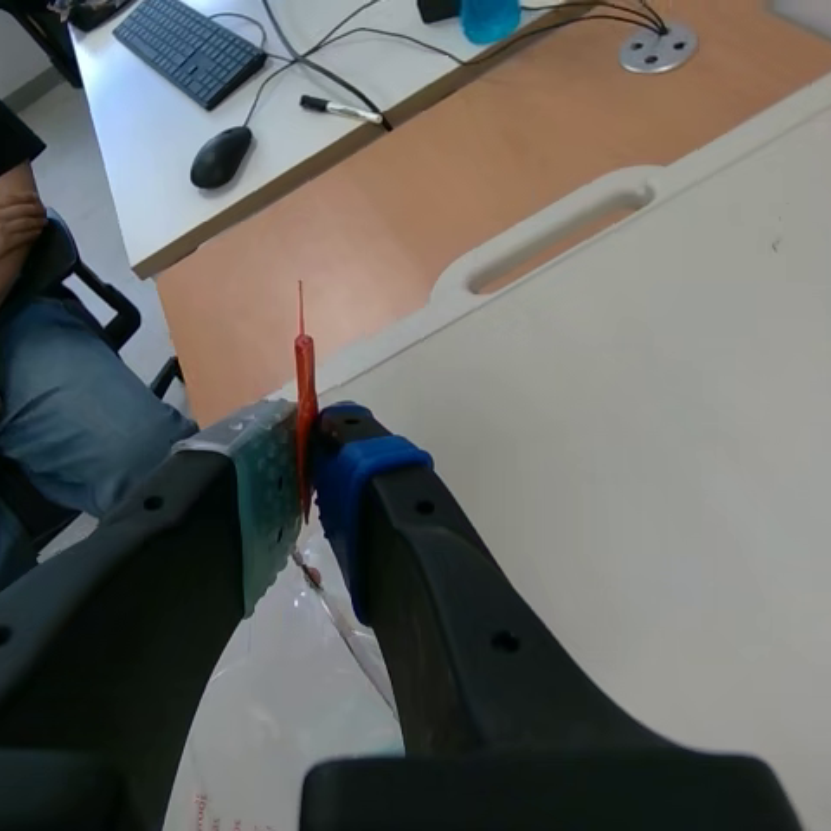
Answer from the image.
Suppose the mouse located at x=217, y=163 gets bumped leftward in the photo. Does that move it toward the centre? Format: JSON
=> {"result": "no"}
If the mouse located at x=217, y=163 were pushed a little toward the left edge of the frame, would it get farther from the centre? Format: JSON
=> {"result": "yes"}
